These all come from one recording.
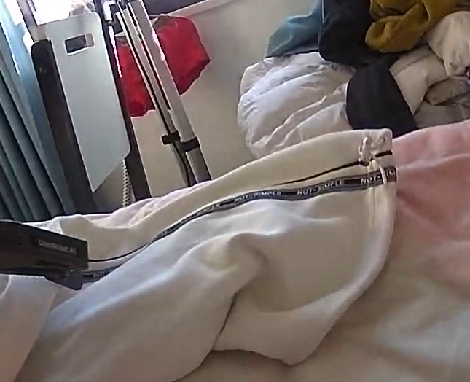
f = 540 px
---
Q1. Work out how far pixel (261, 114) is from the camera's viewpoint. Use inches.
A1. 45.3

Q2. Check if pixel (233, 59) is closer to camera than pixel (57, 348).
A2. No.

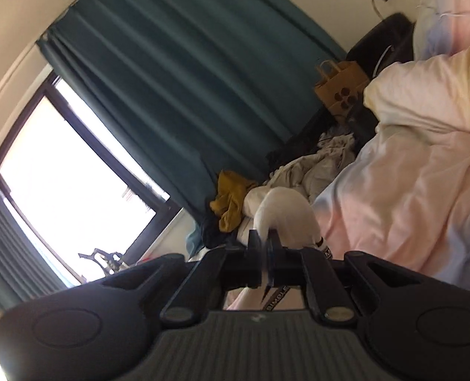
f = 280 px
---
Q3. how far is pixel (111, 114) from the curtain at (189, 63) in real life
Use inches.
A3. 21.8

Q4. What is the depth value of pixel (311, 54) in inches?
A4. 61.8

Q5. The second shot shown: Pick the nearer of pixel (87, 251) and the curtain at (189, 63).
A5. pixel (87, 251)

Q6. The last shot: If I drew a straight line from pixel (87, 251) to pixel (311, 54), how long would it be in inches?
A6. 69.8

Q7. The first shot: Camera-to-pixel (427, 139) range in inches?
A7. 19.7

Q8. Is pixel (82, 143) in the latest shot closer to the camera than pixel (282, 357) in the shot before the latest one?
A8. No.

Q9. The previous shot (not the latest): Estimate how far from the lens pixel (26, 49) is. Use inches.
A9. 65.4

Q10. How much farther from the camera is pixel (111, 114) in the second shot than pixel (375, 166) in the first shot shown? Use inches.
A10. 40.2

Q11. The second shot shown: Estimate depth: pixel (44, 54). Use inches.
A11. 55.6

